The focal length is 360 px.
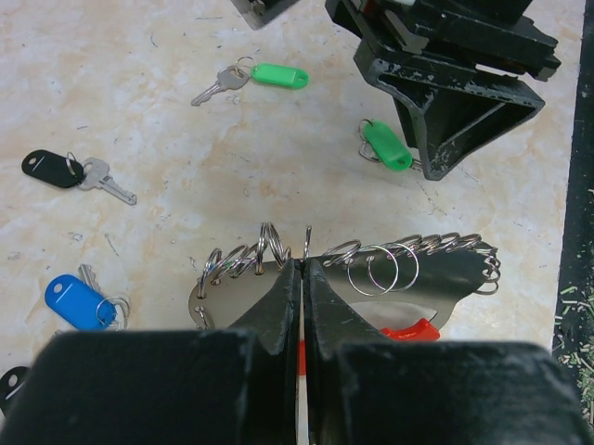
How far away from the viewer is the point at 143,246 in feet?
0.78

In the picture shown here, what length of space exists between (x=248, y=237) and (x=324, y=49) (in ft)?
0.62

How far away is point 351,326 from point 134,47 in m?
0.33

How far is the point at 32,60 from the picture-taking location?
301mm

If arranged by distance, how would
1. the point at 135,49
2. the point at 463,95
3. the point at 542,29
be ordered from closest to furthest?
the point at 463,95
the point at 135,49
the point at 542,29

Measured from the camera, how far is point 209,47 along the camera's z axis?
0.32 m

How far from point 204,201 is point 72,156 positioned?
103mm

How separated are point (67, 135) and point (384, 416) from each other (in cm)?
31.6

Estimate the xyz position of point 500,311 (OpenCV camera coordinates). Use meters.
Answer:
(0.128, 0.057, 0.231)

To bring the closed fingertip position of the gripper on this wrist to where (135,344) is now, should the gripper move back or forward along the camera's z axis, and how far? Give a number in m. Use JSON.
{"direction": "back", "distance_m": 0.115}

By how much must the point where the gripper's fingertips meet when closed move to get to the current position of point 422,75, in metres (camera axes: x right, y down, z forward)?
(0.051, -0.082, 0.005)

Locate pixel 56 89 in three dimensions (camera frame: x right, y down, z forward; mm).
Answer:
(-199, -108, 290)

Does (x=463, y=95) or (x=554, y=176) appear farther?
(x=554, y=176)

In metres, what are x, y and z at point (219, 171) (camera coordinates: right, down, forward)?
(-0.060, -0.037, 0.264)

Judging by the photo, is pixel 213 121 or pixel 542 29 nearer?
pixel 213 121

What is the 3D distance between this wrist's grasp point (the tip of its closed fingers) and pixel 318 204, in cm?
11.3

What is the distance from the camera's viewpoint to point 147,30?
32.3 centimetres

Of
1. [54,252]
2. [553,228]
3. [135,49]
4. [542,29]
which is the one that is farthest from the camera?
[542,29]

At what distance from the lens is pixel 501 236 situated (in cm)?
25.3

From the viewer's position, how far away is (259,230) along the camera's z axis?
0.25 metres

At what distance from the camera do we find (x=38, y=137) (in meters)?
0.27

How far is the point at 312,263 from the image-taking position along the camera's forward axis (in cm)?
14.0

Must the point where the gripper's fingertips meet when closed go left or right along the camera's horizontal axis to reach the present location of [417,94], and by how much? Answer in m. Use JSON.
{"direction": "right", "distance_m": 0.053}

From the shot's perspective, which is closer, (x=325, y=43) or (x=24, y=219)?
(x=24, y=219)

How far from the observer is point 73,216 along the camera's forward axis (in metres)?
0.24

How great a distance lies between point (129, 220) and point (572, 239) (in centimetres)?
32.4
